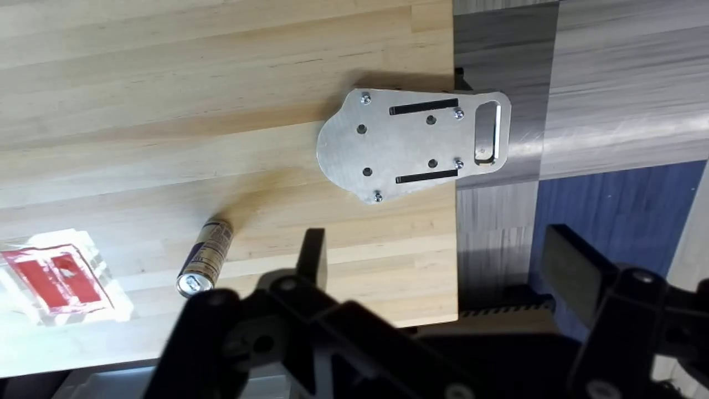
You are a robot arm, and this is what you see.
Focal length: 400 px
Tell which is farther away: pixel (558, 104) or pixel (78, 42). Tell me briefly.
Pixel (558, 104), I'd say.

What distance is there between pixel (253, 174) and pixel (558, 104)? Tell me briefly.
1.13 metres or so.

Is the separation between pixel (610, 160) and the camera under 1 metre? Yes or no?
No.

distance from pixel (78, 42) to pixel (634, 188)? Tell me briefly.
That's roughly 1.74 metres.

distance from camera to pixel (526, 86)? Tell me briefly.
It's roughly 1.31 metres from the lens.

